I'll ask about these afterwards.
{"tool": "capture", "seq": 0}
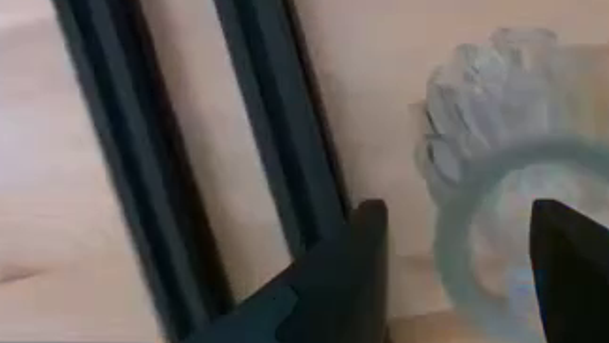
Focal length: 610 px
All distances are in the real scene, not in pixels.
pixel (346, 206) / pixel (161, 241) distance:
66 mm
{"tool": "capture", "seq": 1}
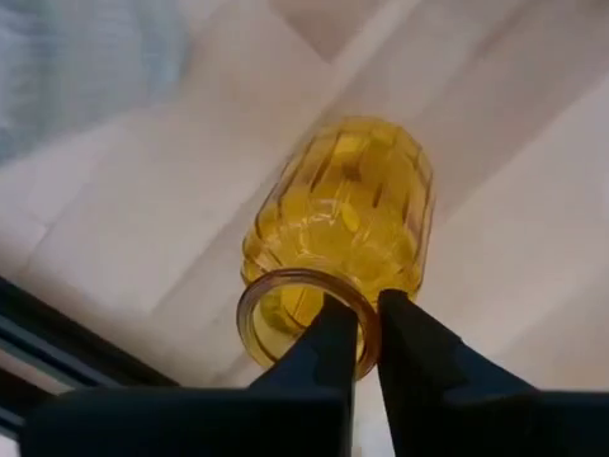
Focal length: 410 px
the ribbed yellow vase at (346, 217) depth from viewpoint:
111 mm
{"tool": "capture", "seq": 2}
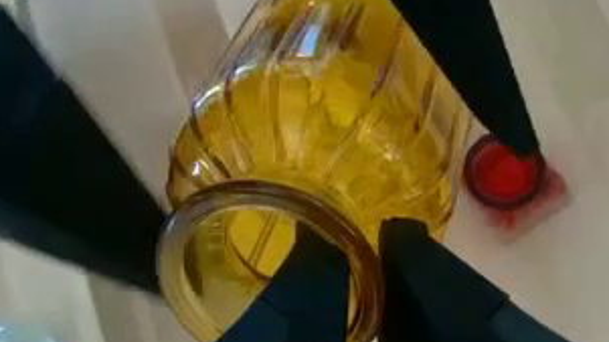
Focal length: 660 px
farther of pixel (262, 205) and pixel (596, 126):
pixel (596, 126)
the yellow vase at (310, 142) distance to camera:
111 mm
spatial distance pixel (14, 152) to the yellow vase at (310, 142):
61 mm
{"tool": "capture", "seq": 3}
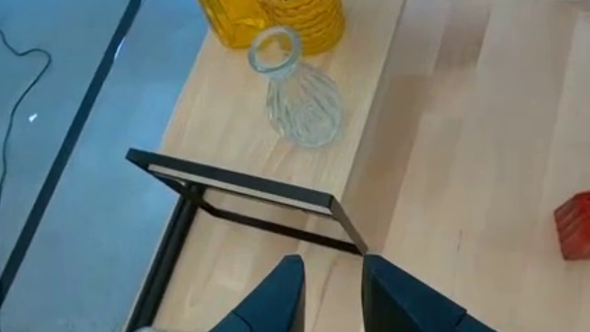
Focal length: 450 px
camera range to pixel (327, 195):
340 mm
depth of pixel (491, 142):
502 mm
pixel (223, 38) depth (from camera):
440 mm
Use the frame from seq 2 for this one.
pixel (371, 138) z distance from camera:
113 mm
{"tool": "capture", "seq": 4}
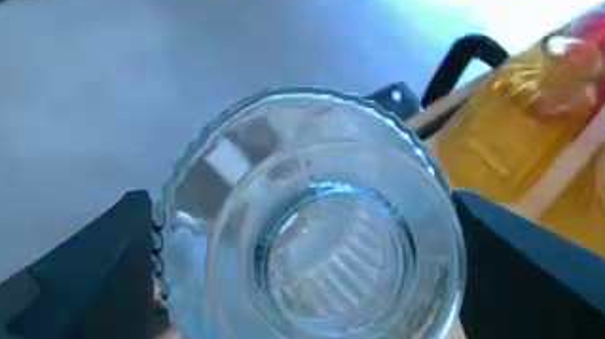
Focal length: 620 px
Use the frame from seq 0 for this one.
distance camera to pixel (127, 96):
213 mm
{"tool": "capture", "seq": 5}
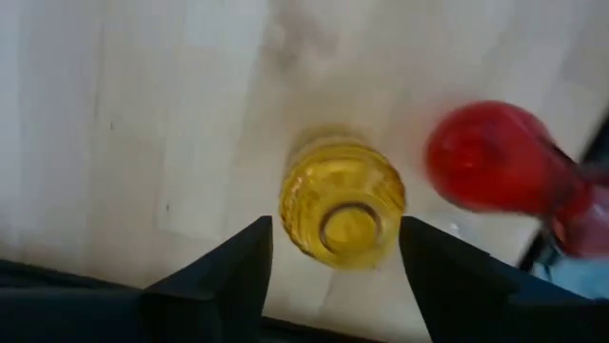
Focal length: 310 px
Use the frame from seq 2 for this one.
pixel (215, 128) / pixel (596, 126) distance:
340 mm
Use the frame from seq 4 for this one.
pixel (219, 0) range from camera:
1785 mm
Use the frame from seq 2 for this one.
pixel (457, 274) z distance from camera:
83 mm
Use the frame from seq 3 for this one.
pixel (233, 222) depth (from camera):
552 mm
